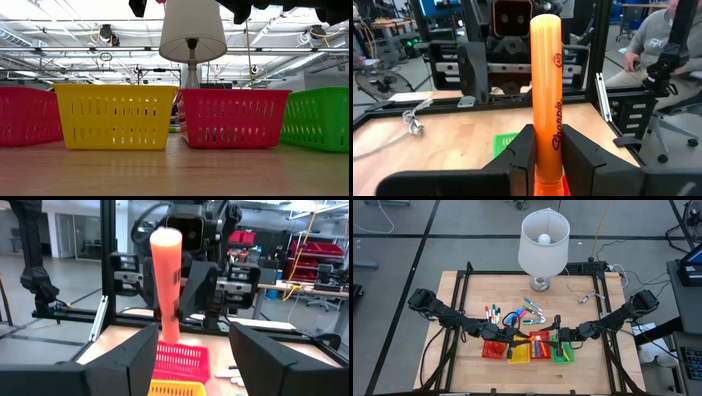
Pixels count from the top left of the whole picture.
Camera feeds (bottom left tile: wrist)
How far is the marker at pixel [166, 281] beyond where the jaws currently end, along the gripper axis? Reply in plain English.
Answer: Only counting the approach direction, the marker at pixel [166, 281] is forward of the fingertip plane by 2.0 centimeters.
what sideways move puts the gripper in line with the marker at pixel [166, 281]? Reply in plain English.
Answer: Centering the tool tip on the marker at pixel [166, 281] calls for a sideways translation of 1.7 centimeters left.
